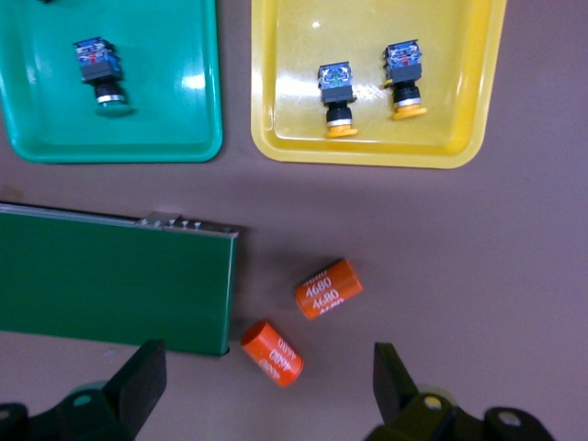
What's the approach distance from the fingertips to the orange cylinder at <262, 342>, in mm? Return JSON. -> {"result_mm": 285}
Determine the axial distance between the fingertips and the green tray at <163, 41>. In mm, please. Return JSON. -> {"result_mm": 275}
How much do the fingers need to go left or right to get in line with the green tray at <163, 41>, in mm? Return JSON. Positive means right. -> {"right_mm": -140}
